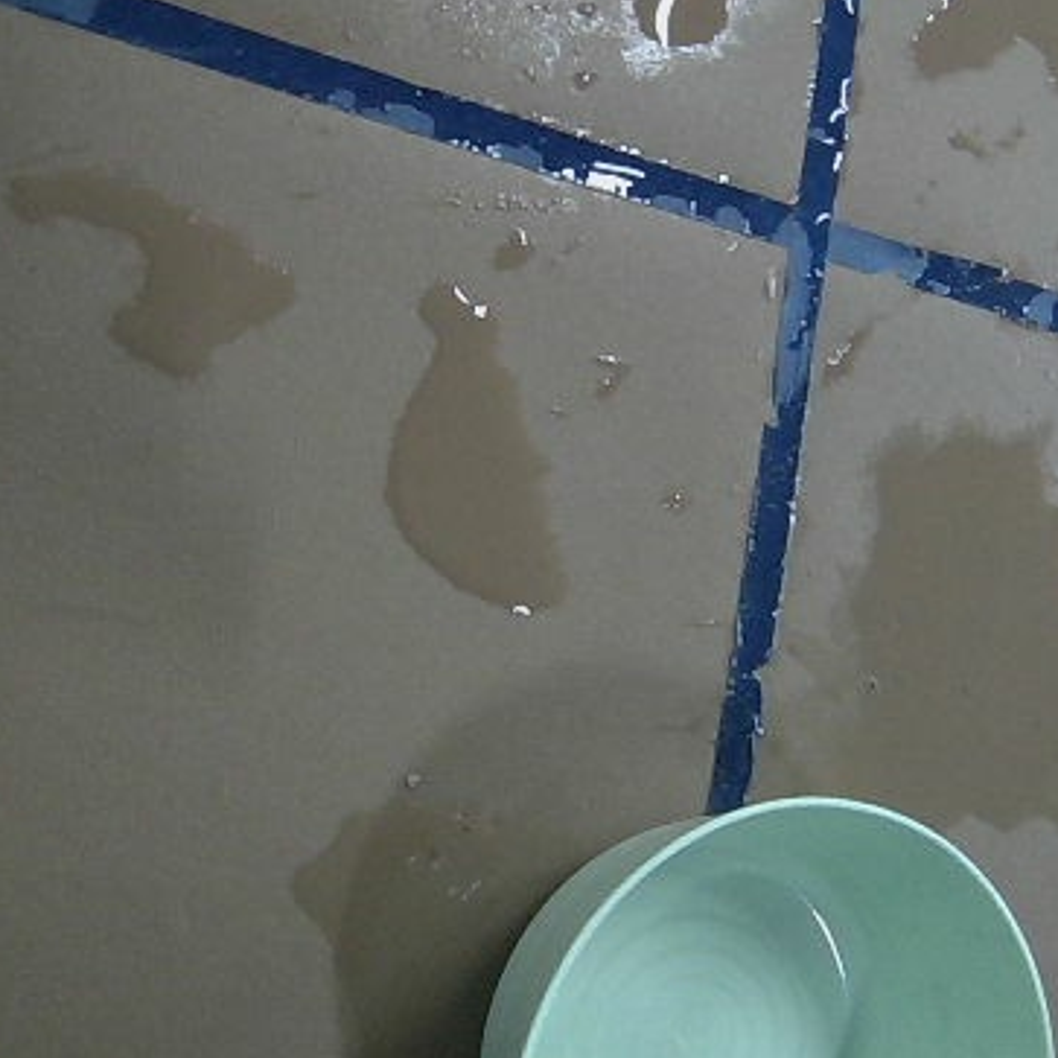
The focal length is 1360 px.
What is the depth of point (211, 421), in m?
0.26
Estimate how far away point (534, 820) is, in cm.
28.0
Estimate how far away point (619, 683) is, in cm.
28.8
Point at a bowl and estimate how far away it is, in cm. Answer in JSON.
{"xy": [770, 1018], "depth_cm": 29.3}
